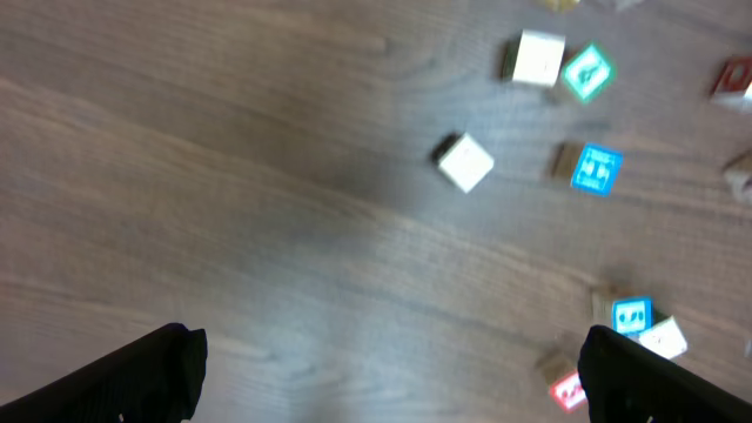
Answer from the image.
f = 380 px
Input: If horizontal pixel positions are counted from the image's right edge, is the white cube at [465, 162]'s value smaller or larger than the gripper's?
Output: Smaller
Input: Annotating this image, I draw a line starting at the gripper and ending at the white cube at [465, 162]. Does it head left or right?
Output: Right
